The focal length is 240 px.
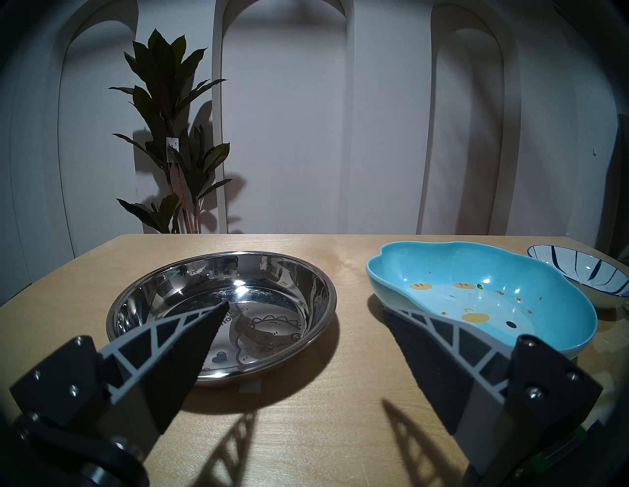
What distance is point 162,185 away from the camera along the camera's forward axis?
4.471ft

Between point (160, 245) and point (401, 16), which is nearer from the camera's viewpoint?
point (160, 245)

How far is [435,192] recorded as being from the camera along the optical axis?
1.734m

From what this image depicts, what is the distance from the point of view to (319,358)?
19.1cm

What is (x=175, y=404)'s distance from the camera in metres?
0.071

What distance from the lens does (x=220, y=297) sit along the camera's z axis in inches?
10.22

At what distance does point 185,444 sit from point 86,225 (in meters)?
2.177

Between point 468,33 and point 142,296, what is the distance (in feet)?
7.961

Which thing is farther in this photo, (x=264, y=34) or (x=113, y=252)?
(x=264, y=34)

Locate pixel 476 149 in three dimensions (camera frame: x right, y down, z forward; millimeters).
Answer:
(1258, -707, 1664)

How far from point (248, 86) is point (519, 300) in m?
1.701

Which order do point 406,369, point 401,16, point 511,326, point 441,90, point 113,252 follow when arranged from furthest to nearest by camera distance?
point 441,90, point 401,16, point 113,252, point 511,326, point 406,369

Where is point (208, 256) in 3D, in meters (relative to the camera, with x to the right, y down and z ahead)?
(-0.121, 0.017, 0.276)

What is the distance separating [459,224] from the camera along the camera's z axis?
182.7 cm

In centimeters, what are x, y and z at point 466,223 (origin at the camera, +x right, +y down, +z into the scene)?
(125.4, -15.1, 182.8)

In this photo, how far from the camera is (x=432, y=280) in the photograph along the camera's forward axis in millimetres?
299

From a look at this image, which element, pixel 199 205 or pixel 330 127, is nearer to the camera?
pixel 199 205

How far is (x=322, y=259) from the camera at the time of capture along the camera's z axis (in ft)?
1.277

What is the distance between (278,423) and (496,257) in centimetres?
31.5

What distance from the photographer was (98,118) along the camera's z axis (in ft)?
4.369

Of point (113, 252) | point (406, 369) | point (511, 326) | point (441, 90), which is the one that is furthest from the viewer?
point (441, 90)

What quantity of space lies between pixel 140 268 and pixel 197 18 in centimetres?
156.0

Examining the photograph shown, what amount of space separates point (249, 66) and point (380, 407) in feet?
5.854
